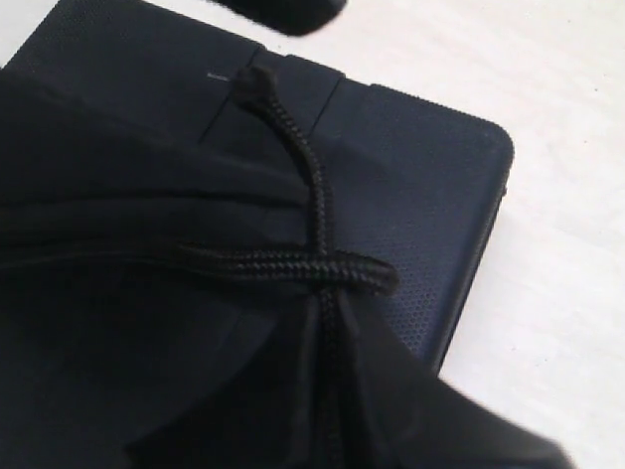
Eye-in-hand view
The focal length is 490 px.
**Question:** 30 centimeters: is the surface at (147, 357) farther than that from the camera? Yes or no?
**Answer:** no

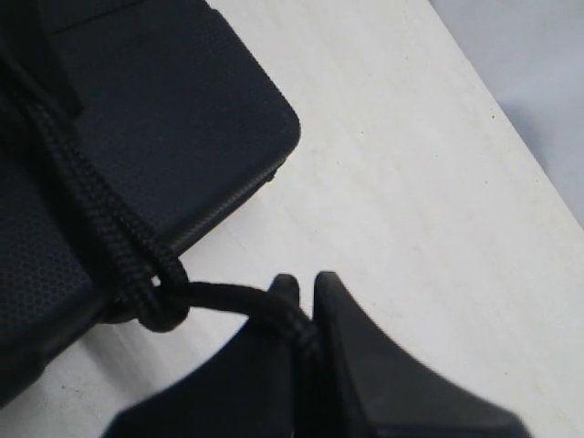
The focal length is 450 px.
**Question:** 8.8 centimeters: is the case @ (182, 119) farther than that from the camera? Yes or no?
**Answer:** yes

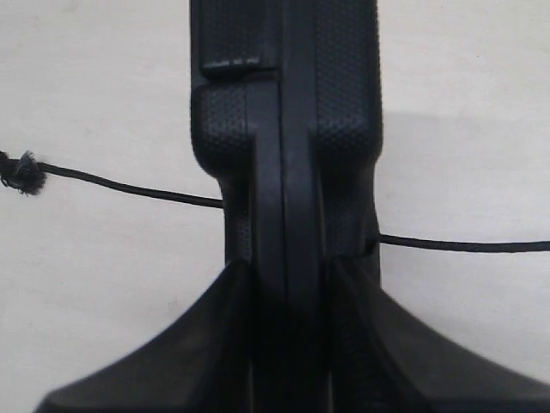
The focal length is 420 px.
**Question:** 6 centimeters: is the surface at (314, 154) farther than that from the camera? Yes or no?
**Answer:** yes

